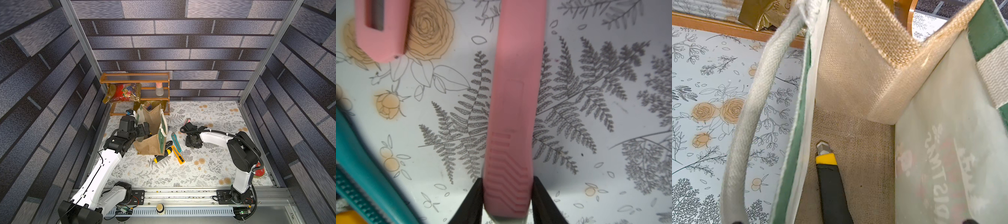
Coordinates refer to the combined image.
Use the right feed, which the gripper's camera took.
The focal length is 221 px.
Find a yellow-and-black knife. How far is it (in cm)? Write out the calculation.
Pixel: (839, 216)
Opposite edges: (821, 212), (847, 204)
Size in the image = √((847 - 821)² + (212 - 204)²) = 27 px
Actual size ≈ 3.4 cm
Distance from the camera = focal length × actual size / size in the image = 221 × 3.4 / 27 = 27.8 cm
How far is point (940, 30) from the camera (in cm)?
16.5
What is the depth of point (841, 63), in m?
0.212
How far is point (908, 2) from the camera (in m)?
0.435
